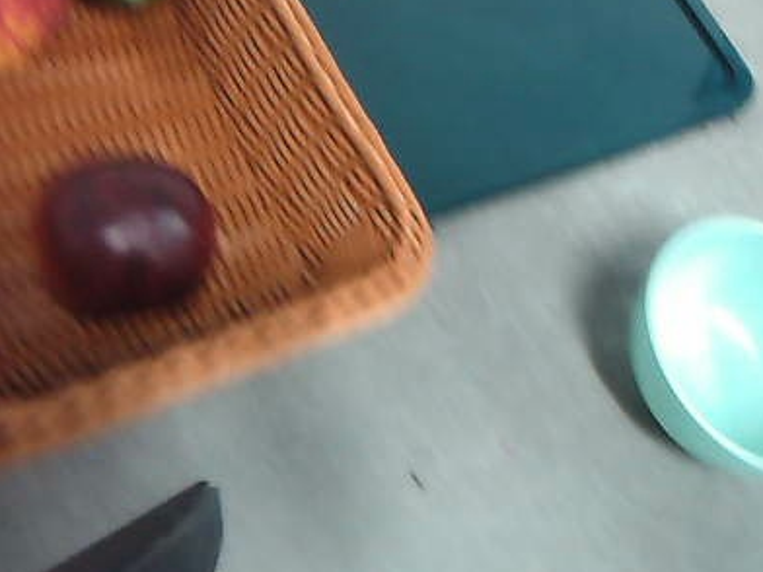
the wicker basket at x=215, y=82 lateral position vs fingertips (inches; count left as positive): 5.3
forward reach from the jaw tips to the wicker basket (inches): 12.1
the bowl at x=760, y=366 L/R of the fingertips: right
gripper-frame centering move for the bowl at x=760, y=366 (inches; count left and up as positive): [-5.0, -4.8]
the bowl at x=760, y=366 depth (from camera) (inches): 17.7
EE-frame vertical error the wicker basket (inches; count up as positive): 0.7
